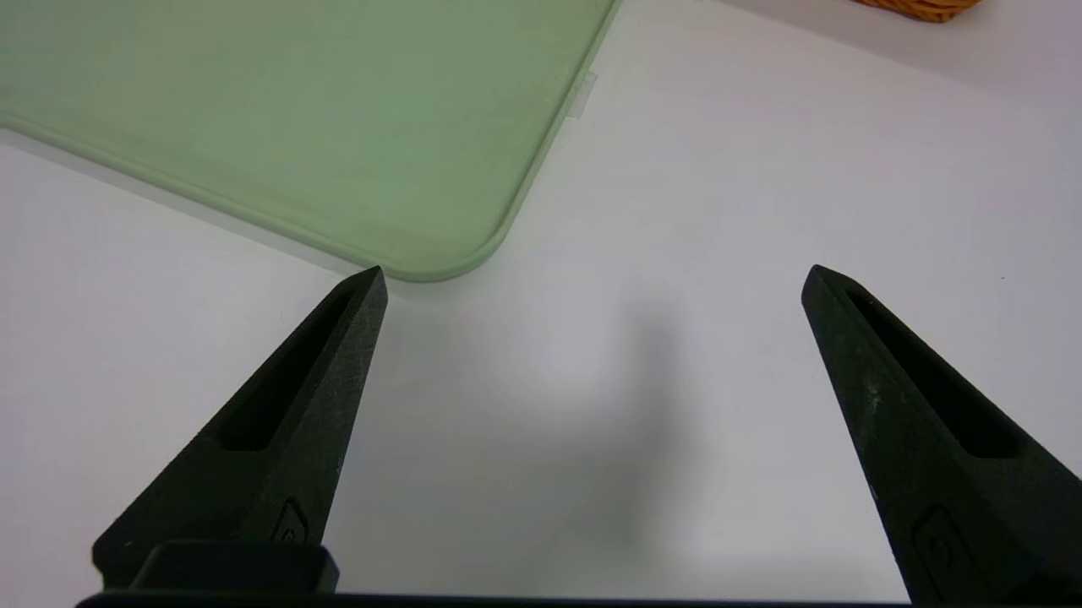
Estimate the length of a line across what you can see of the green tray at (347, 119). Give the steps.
Actual size ≈ 20.3 cm
Edge pixels: (44, 140), (551, 140)
Size in pixels = 551 − 44 = 507 px
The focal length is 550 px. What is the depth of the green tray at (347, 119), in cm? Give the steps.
Distance from the camera = focal length × actual size ÷ size in pixels = 550 × 20.3 ÷ 507 = 22.0 cm
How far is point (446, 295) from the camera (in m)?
0.205
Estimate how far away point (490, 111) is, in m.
0.244
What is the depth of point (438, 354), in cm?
19.5
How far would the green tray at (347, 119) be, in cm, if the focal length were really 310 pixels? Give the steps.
Distance from the camera = focal length × actual size ÷ size in pixels = 310 × 20.3 ÷ 507 = 12.4 cm
